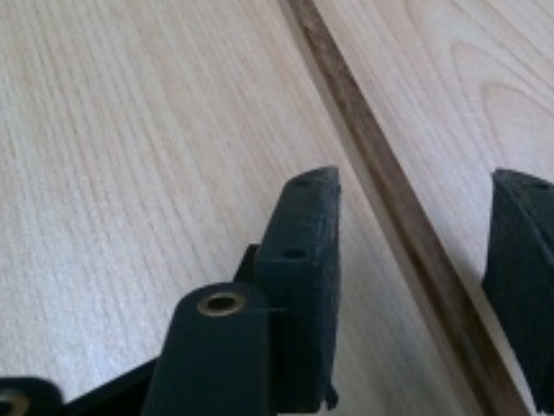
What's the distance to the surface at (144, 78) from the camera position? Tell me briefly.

From the viewpoint of this photo, the surface at (144, 78) is 142 mm away.

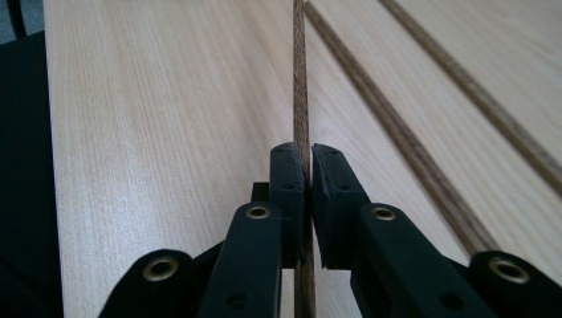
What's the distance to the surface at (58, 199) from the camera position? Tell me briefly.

From the viewpoint of this photo, the surface at (58, 199) is 133 mm away.

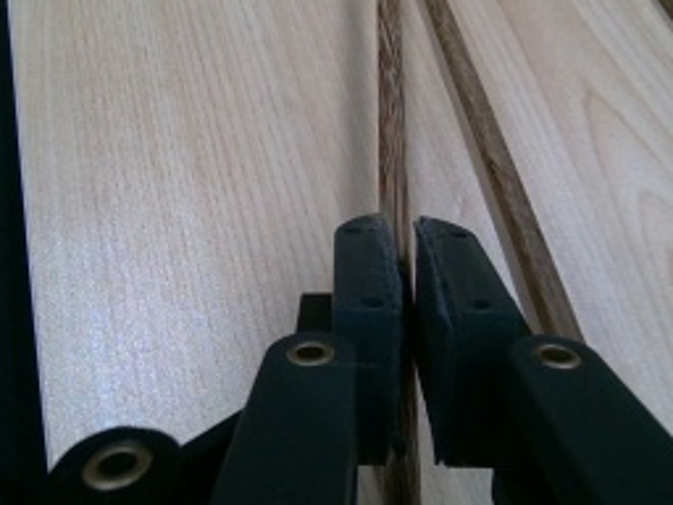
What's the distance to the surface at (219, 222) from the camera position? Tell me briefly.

From the viewpoint of this photo, the surface at (219, 222) is 130 mm away.

